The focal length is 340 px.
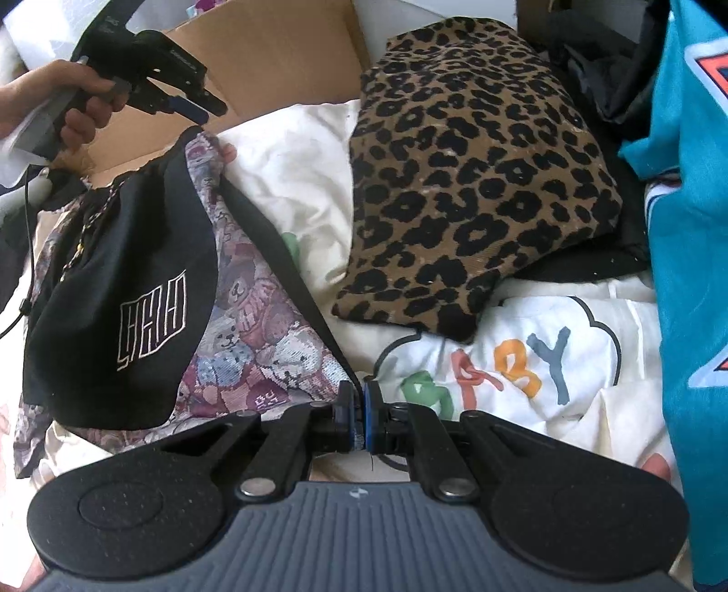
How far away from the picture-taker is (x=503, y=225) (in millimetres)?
196

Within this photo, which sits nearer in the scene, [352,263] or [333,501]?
[333,501]

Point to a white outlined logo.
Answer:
(153, 312)

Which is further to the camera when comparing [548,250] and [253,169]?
[253,169]

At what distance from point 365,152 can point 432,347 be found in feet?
0.474

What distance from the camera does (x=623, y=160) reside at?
20.1 centimetres

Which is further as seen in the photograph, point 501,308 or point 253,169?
point 253,169

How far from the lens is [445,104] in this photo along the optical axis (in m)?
0.214

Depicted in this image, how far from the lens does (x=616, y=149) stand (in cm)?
21.0

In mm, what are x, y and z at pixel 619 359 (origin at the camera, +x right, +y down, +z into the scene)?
(165, 31, 172)

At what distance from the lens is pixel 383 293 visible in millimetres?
218

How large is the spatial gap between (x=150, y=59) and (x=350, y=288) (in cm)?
22.7

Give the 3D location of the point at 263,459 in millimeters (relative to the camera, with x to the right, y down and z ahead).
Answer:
(-21, 31, 66)

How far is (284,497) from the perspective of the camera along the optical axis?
0.182ft

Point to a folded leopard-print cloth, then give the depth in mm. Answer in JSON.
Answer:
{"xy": [473, 182], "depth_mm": 203}

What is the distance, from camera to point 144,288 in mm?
285

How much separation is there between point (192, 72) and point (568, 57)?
38.3 cm

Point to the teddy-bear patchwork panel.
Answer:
(246, 328)

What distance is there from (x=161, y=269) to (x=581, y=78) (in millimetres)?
479

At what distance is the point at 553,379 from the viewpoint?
18.3cm

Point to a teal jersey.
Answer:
(692, 228)
